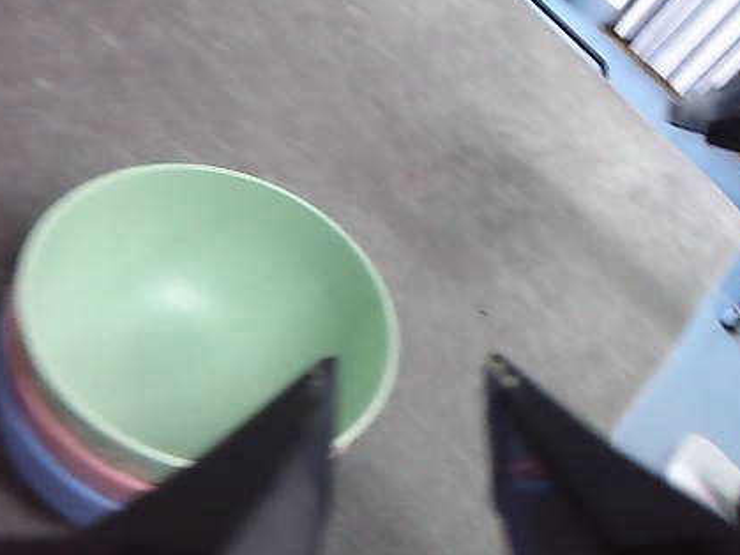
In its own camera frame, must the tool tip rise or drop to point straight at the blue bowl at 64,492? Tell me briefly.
Shift down.
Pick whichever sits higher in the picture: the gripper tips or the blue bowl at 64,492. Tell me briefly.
The gripper tips are higher in the picture.
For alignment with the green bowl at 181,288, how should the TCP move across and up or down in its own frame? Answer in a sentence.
The gripper should go 4.6 inches to the left and 4.0 inches down.
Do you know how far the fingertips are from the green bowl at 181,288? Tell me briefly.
About 11.7 inches.
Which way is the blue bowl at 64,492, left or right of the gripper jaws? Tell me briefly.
Left, as far as I can tell.
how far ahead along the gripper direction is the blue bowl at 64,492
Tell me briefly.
Roughly 5.1 inches.
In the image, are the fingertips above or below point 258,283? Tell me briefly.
In the image, the fingertips are below point 258,283.
